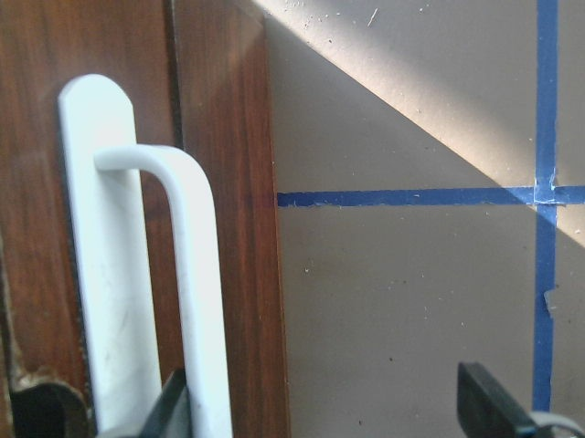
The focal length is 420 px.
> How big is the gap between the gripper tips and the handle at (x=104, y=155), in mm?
About 109 millimetres straight-line.
